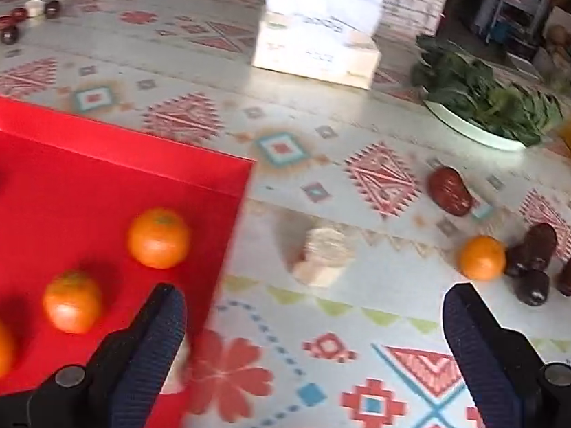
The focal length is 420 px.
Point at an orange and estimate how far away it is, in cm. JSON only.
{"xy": [158, 241], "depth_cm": 22.3}
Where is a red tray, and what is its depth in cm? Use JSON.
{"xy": [62, 185], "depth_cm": 26.2}
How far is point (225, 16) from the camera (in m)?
0.578
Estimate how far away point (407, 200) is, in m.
0.354
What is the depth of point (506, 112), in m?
0.453
